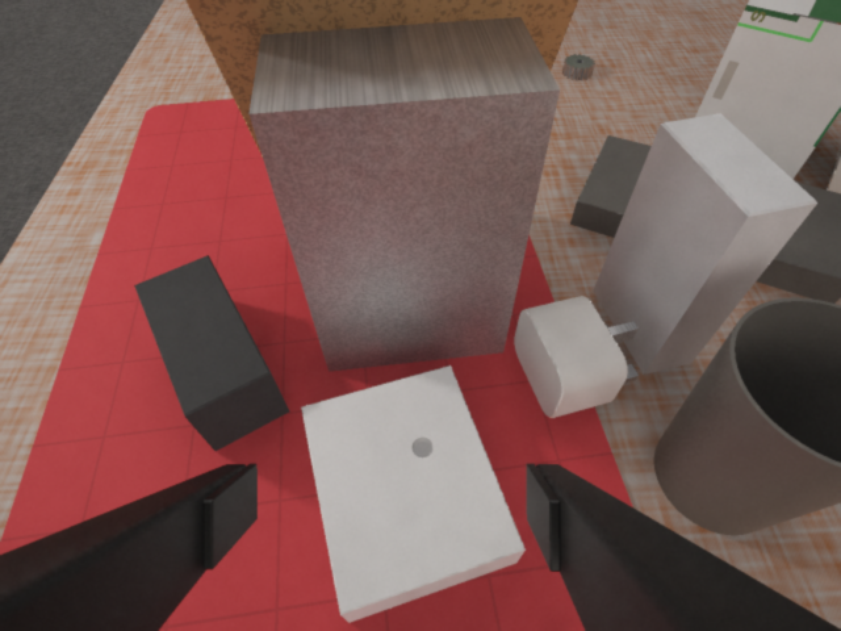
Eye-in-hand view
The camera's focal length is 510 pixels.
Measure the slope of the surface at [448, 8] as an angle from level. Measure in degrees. 67
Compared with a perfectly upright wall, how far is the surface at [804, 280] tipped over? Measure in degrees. 0
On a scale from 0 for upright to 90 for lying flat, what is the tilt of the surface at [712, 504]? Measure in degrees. 4
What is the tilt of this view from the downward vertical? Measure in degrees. 37
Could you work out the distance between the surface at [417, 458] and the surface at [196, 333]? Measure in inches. 4.1
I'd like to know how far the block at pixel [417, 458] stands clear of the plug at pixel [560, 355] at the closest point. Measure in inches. 1.4
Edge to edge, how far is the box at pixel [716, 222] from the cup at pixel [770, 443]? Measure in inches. 0.8
